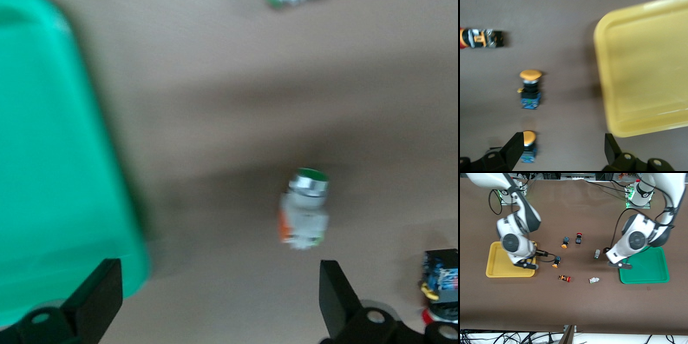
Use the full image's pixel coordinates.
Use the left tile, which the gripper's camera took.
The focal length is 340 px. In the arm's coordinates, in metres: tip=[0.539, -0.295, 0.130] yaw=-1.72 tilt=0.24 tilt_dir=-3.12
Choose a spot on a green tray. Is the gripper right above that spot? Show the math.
Green tray: at (24, 154)
Going straight down, the gripper lands at: (224, 160)
Offset right in the image ≈ -0.169 m
Offset up in the image ≈ 0.013 m
Image right, in the arm's axes = (cos(yaw), sin(yaw)) = (cos(-1.72), sin(-1.72)) = (-0.149, -0.989)
Image up, in the arm's axes = (-sin(yaw), cos(yaw)) = (0.989, -0.149)
Move = offset right × image right + offset up × image up = -0.169 × (-0.149, -0.989) + 0.013 × (0.989, -0.149) = (0.038, 0.165) m
Goal = tip + move = (0.539, -0.295) + (0.038, 0.165) = (0.577, -0.130) m
Length of the move = √(0.038² + 0.165²) = 0.169 m
Lined up (within 0.02 m)? 0.169 ≥ 0.02, so no
